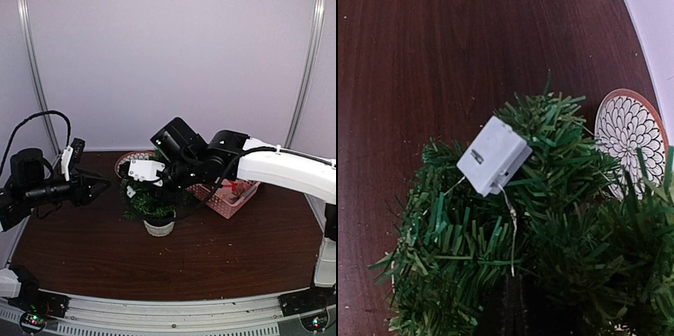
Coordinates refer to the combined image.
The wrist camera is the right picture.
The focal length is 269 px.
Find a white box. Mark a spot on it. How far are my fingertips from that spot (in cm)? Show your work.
Where the fingertips would meet: at (513, 288), depth ≈ 9.2 cm
White box: at (493, 154), depth ≈ 10.3 cm
Ahead = object depth - fingertip depth = 10.3 - 9.2 = 1.1 cm
Right of the fingertips ≈ -0.8 cm
Down from the fingertips ≈ -5.1 cm
Total distance = sqrt(ahead^2 + right^2 + down^2) = sqrt(1.1^2 + (-0.8)^2 + (-5.1)^2) = 5.3 cm
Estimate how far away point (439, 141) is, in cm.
31.6
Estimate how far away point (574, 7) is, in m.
0.480
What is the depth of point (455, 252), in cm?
10.5
